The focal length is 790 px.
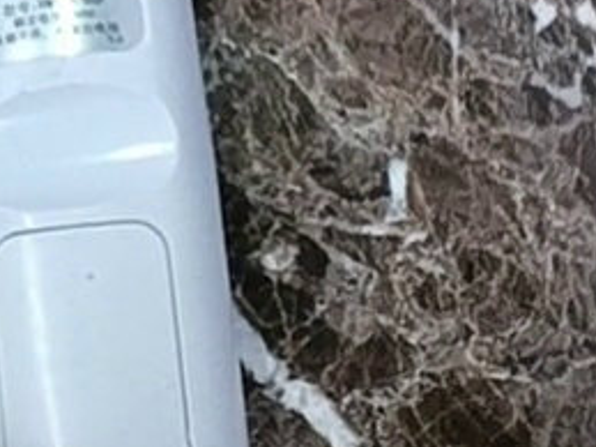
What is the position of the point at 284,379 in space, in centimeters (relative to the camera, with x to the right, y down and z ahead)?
(-0.2, 2.7, 13.7)

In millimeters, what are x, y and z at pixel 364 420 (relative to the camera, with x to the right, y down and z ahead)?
(12, 35, 138)

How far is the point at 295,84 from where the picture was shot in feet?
0.476

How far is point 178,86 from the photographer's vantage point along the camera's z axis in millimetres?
123

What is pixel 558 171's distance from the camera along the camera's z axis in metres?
0.150

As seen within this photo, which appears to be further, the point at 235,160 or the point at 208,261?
the point at 235,160

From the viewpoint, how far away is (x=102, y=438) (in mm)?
111

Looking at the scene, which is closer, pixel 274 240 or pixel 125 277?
pixel 125 277

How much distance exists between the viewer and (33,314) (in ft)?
0.368

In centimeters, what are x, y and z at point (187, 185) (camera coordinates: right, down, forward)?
(-1.7, -0.6, 12.1)

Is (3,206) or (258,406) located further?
(258,406)

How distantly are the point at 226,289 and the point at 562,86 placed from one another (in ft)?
0.261

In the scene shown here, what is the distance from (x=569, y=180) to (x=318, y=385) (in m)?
0.062

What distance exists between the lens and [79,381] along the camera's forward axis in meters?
0.111

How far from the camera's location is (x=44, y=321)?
0.112 meters

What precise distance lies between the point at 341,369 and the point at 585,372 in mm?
48

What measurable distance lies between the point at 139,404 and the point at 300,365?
3.5 cm

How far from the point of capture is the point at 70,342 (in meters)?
0.112

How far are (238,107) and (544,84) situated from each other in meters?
0.062

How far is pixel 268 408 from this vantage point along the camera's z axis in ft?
0.446

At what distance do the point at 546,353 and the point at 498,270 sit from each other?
19mm
